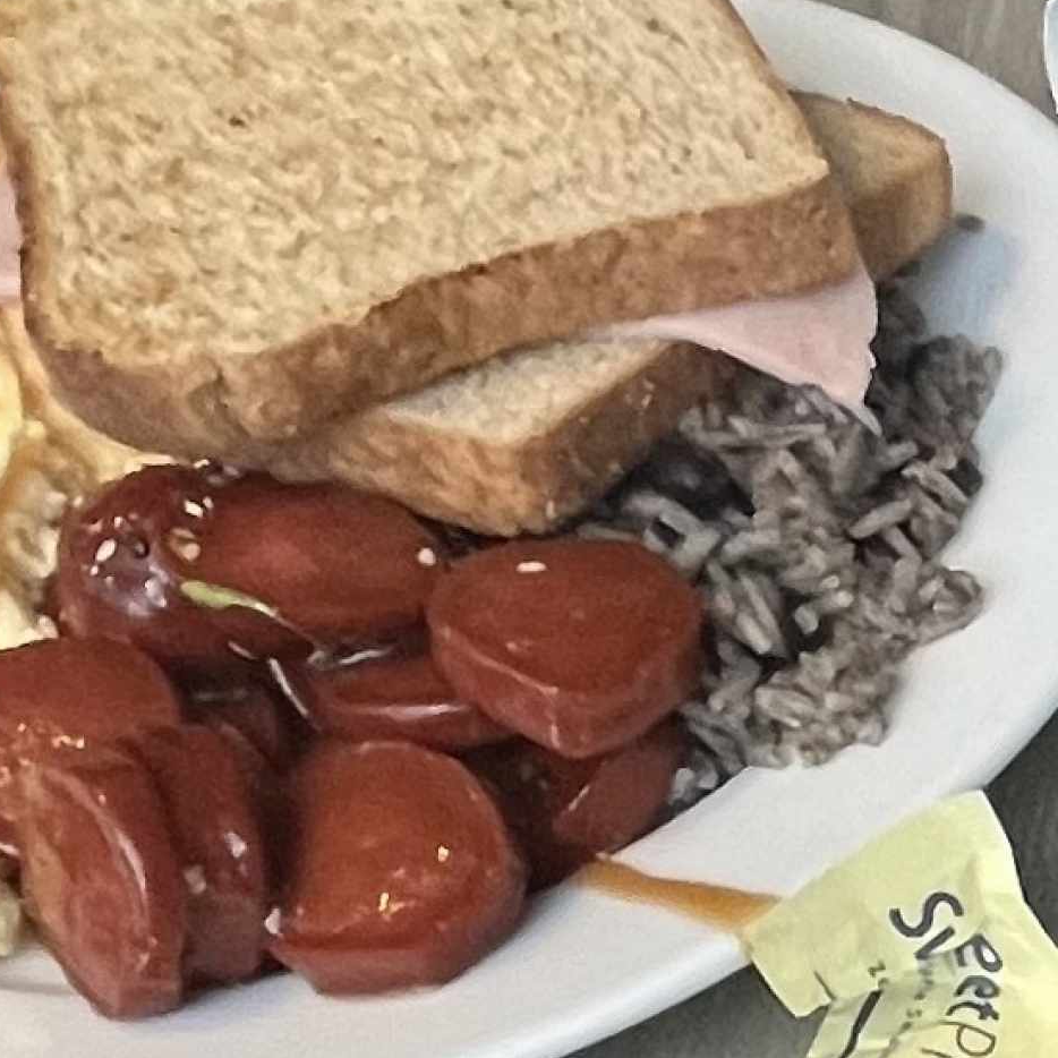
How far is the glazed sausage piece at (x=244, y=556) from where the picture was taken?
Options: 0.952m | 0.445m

0.445m

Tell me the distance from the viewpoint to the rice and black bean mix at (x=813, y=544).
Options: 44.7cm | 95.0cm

44.7cm

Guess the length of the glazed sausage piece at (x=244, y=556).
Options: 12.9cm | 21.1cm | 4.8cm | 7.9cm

4.8cm

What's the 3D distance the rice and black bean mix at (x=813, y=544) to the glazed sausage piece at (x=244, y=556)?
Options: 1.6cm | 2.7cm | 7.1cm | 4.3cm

7.1cm

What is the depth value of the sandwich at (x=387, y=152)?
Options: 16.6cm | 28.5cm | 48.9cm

48.9cm

